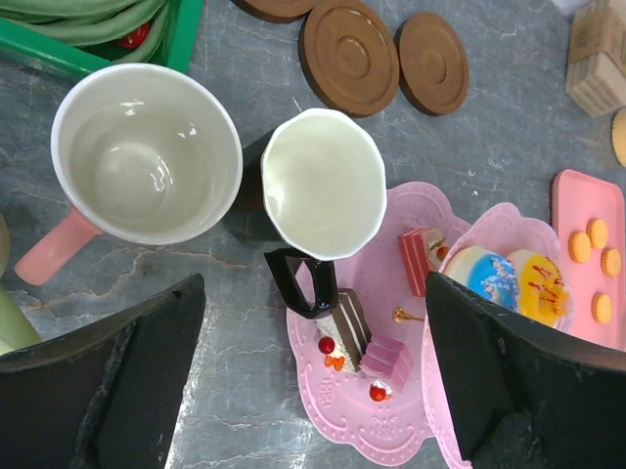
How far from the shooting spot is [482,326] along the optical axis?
9.7 centimetres

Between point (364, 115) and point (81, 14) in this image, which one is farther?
point (364, 115)

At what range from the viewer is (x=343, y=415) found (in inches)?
13.07

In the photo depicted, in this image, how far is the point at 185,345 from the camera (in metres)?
0.128

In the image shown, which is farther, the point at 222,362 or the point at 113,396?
the point at 222,362

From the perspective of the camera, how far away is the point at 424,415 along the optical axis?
0.388 meters

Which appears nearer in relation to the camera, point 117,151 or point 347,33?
point 117,151

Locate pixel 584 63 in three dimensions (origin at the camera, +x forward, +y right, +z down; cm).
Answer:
(56.5, 39.6, -25.7)

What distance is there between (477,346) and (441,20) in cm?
42.7

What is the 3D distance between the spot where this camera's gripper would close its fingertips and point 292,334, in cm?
16.3

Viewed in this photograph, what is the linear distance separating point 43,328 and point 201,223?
134mm

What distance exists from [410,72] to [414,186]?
0.121 metres

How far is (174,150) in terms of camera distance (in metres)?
0.248

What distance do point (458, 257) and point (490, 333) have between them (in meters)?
0.156

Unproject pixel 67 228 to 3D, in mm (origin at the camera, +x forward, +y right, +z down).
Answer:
(166, -110, -3)

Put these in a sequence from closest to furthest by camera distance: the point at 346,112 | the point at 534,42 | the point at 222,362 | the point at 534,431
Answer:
the point at 534,431
the point at 222,362
the point at 346,112
the point at 534,42

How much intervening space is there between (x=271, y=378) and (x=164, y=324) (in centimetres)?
21.9

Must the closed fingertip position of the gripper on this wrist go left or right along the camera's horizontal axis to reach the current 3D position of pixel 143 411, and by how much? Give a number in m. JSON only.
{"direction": "left", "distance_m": 0.043}

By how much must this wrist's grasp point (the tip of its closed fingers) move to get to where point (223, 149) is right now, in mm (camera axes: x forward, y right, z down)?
(52, -48, -65)

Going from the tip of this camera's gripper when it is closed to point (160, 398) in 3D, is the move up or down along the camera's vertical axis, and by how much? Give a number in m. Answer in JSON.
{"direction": "down", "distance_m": 0.027}

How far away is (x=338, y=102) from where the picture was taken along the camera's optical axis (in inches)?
13.53

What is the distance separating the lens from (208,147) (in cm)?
20.9

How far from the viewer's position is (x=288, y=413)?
318 mm

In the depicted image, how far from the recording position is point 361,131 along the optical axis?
0.224 meters

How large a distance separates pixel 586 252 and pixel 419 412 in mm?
393

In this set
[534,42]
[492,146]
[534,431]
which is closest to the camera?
[534,431]

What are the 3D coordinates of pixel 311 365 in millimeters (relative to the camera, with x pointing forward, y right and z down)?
(317, -6, 108)
